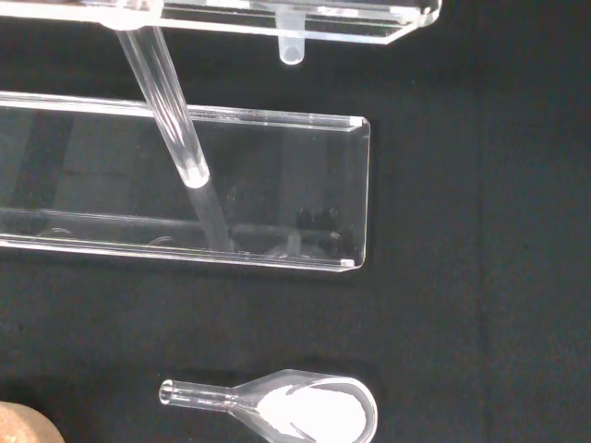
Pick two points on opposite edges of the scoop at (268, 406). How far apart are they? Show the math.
Real span ≈ 10.0 cm
Edge pixels: (175, 406), (377, 406)
Span in pixels = 377 - 175 = 202 px
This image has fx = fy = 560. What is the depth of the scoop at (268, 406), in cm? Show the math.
Depth = focal length * real span / span in pixels = 560 * 10.0 / 202 = 27.7 cm
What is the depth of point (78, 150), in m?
0.34
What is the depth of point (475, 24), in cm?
37.4
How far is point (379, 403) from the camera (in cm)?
28.6
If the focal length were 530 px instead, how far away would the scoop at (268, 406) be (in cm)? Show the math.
Depth = focal length * real span / span in pixels = 530 * 10.0 / 202 = 26.2 cm
